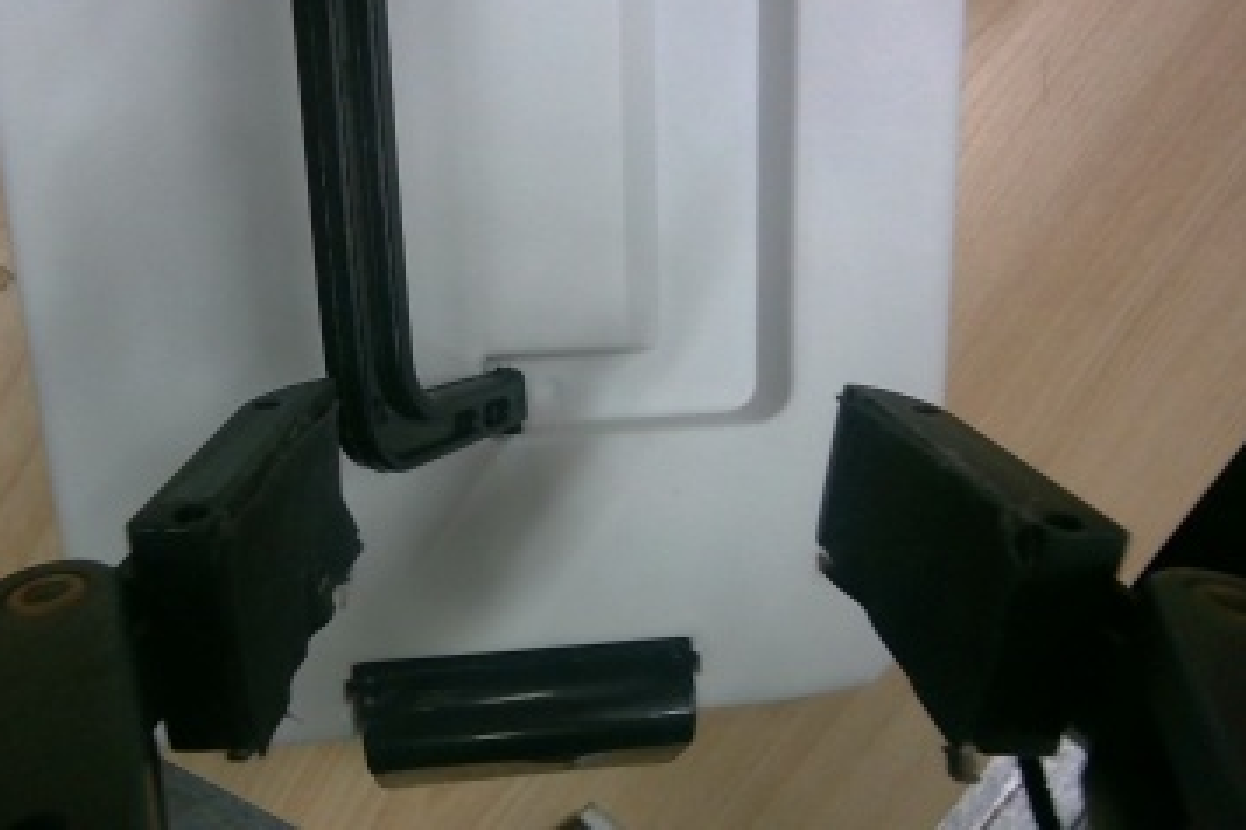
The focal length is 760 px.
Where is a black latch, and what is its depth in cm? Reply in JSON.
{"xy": [526, 709], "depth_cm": 15.0}
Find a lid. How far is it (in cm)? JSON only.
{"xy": [561, 201], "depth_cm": 14.3}
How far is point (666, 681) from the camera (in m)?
0.152
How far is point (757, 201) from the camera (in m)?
0.145
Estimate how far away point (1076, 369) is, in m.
0.178
